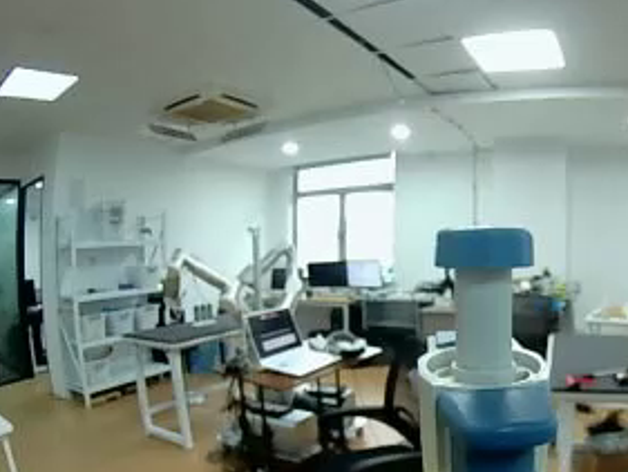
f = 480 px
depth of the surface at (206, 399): 413 centimetres
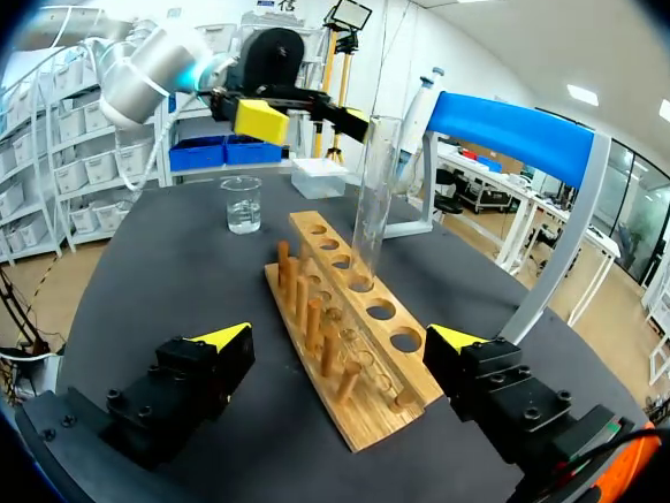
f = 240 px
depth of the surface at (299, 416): 17 centimetres
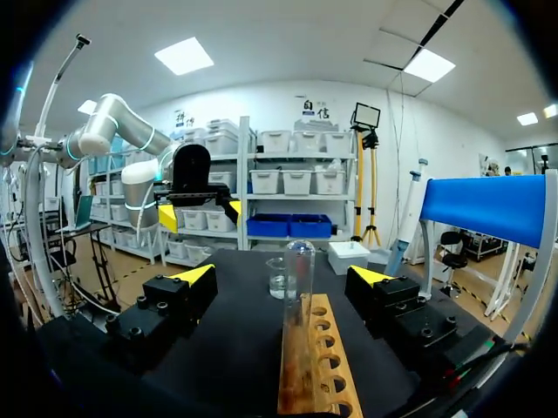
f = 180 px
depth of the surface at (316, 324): 19 centimetres
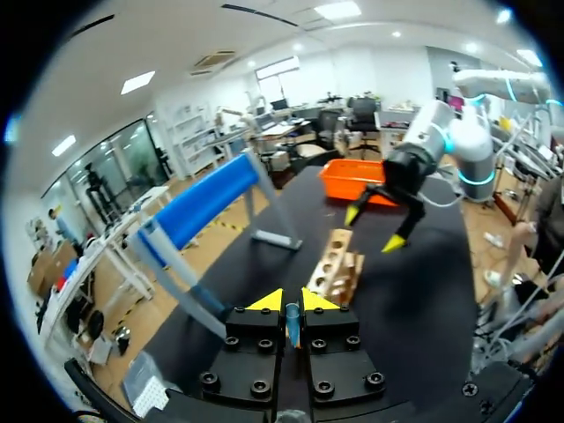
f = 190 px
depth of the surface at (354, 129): 253 centimetres
